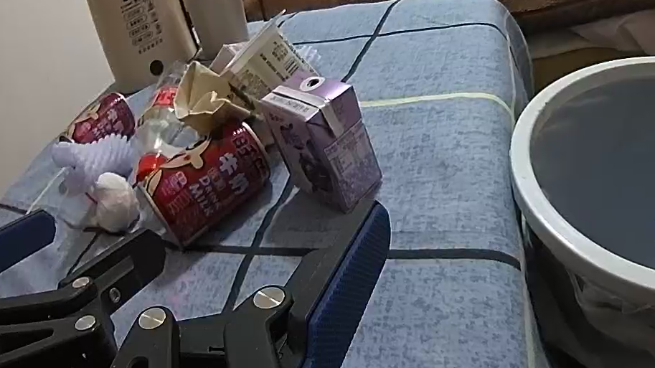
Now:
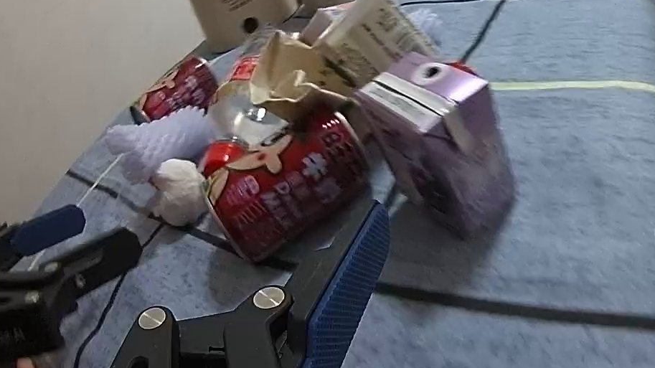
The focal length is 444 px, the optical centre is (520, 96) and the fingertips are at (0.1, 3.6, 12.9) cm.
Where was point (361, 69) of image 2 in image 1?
[259, 90]
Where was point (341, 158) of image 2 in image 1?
[248, 156]
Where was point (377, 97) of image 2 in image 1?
[273, 102]
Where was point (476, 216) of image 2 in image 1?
[351, 191]
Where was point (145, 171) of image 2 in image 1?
[86, 181]
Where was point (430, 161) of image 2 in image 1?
[314, 144]
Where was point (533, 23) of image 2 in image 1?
[397, 54]
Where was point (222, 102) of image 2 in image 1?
[146, 125]
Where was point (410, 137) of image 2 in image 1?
[299, 127]
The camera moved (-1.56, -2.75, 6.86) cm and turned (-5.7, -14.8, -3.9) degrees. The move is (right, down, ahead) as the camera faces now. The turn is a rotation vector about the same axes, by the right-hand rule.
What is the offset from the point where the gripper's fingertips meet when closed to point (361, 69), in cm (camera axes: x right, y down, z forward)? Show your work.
Match in image 1: (259, 90)
Lens distortion: too large to triangulate
Depth: about 24.0 cm
Right of the camera: about -9.0 cm
Down from the camera: about -1.5 cm
Offset = (right, down, depth) - fingertips = (-9.0, -1.5, 24.0) - (0.1, 3.6, 12.9) = (-9.1, -5.1, 11.1) cm
Is that point where the fingertips would close? no
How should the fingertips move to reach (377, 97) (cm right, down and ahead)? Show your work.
Match in image 1: (273, 102)
Lens distortion: noticeable, but triangulation still works here
Without the rotation = (273, 102) rotated by (5.7, 14.8, 3.9) degrees = (408, 48)
Disparity in y = 48 - 97 = -49 px
Pixels from centre = 48 - 96 = -48 px
Depth = (focal length * move down - pixels from centre * move ahead) / disparity = (444 * (-2.75) - (-48) * 6.86) / (-49) = (-1221 - (-329.28)) / (-49) = -891.72 / (-49) = 18.2 cm
Right of the camera: about -6.1 cm
Down from the camera: about 0.1 cm
Offset = (right, down, depth) - fingertips = (-6.1, 0.1, 18.2) - (0.1, 3.6, 12.9) = (-6.2, -3.5, 5.3) cm
Is that point where the fingertips would close? no
